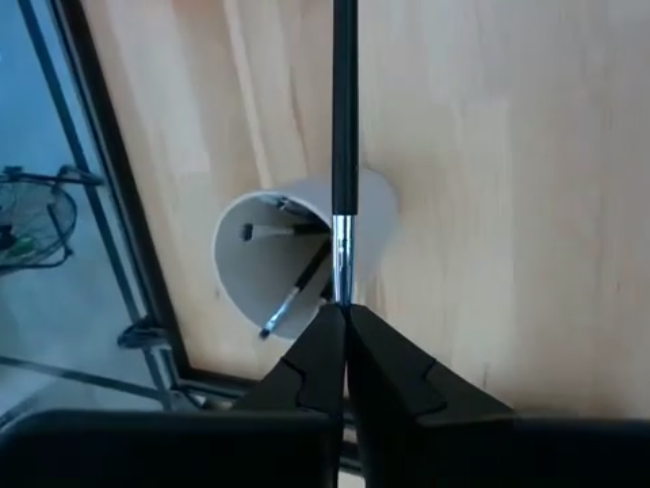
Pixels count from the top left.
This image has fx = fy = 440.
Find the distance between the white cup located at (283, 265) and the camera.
27 cm
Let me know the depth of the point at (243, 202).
22 cm
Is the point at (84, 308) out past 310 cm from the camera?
No
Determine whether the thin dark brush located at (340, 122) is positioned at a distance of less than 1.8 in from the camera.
No
